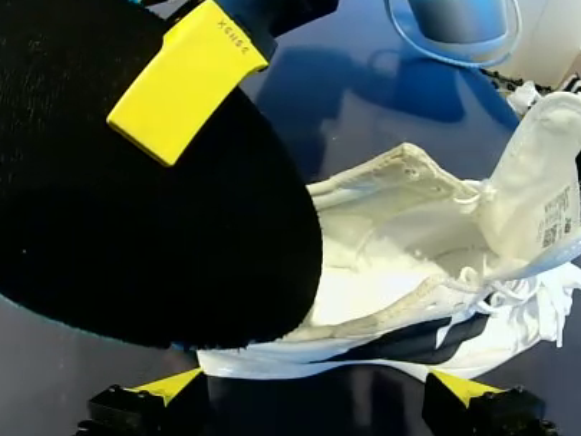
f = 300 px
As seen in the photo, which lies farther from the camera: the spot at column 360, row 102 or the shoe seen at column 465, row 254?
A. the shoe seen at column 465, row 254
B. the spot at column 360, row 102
B
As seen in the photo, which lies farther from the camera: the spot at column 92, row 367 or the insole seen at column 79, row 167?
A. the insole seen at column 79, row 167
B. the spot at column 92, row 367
B
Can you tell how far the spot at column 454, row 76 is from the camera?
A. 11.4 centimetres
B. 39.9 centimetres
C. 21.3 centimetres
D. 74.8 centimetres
B
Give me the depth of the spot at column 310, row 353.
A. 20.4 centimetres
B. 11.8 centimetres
B
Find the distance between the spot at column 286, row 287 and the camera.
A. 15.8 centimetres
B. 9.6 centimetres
B
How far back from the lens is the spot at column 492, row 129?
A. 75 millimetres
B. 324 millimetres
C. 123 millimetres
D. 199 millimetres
B
